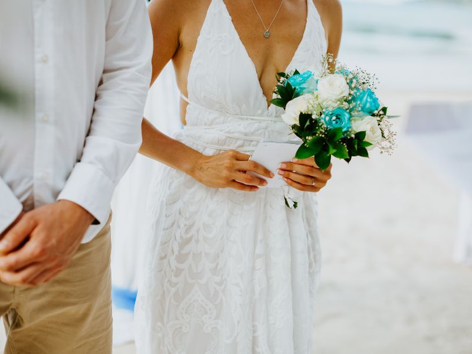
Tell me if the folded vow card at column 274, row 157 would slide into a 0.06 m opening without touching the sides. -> no
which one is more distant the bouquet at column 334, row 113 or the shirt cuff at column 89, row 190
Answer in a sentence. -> The bouquet is the more distant one.
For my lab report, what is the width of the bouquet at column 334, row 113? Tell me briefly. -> 0.28 m wide.
